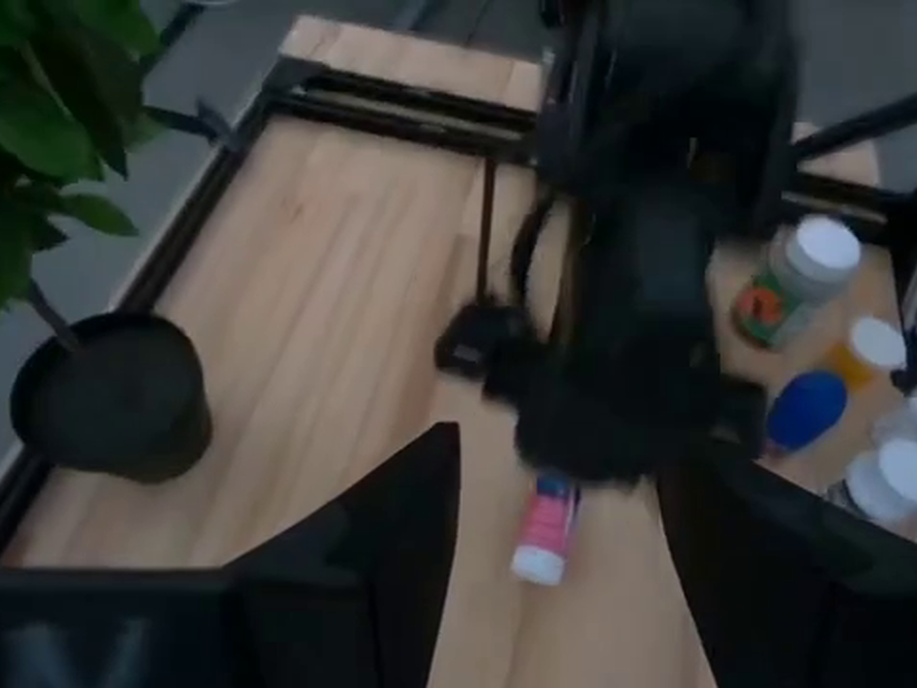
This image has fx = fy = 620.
Input: Hit the white cap at column 895, row 474 sideways toward the farthest side edge of the frame. Which way is that, left or right?
Output: Left
Input: If you ran np.flipud on the photo, which side would the blue cap at column 809, row 404 appear on, right or left?
Output: Right
